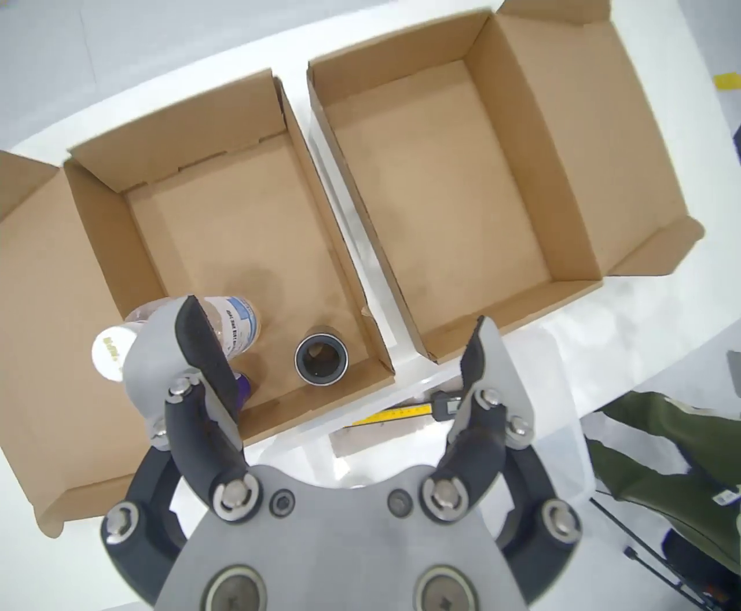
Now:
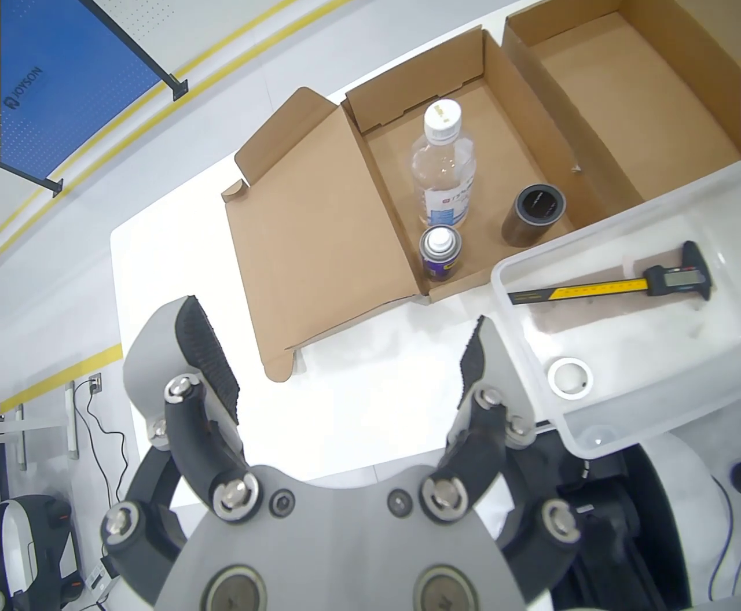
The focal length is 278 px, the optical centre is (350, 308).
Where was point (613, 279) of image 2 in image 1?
[403, 406]
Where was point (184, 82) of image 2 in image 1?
out of view
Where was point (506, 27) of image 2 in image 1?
[309, 79]
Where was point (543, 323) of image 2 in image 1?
[338, 447]
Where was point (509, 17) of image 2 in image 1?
[311, 64]
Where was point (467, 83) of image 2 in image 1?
[265, 140]
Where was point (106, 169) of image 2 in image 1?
out of view
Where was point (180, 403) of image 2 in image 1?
on the gripper
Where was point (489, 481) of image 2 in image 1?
on the gripper
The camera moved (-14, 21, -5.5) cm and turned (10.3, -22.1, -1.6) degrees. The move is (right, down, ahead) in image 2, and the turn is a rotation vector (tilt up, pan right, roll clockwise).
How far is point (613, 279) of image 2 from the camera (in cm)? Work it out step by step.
In image 1: (403, 406)
Lens distortion: too large to triangulate
Estimated depth: about 32.2 cm
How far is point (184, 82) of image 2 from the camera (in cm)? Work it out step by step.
In image 1: out of view, so can't triangulate
Estimated depth: about 185.8 cm
